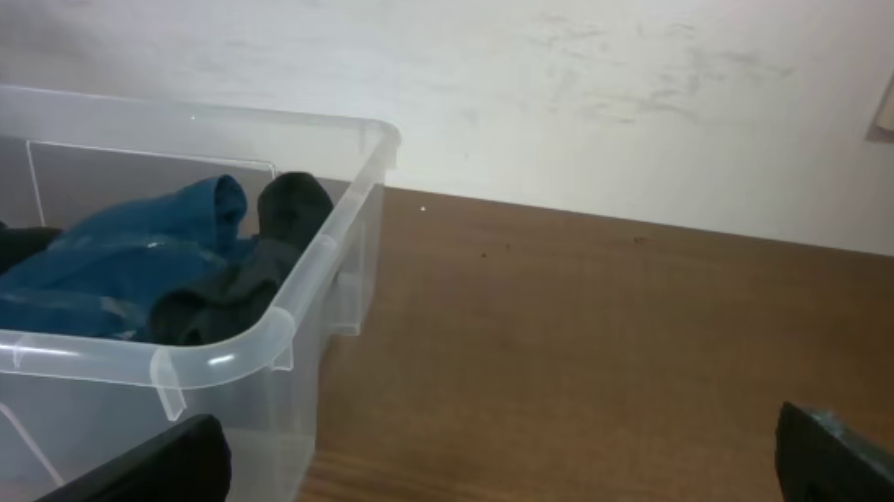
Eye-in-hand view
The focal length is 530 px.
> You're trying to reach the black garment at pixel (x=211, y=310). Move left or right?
left
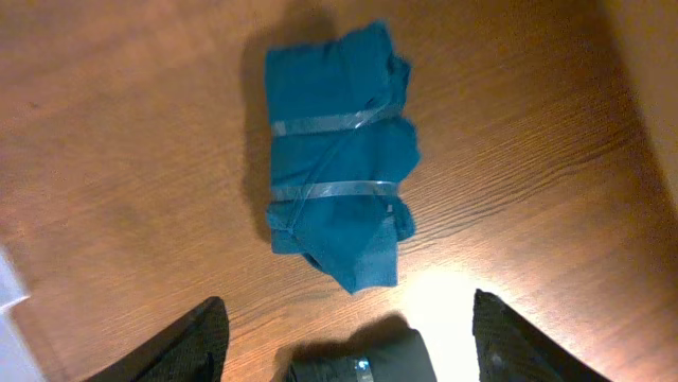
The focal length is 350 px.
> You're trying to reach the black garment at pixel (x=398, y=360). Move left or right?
right
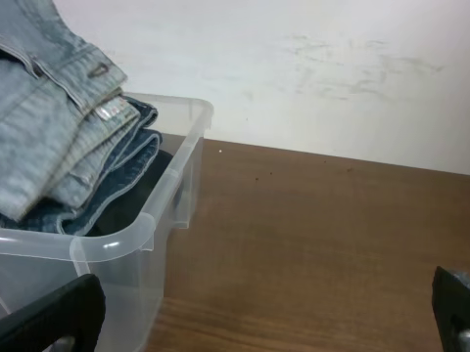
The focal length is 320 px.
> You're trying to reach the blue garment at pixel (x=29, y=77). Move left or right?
left
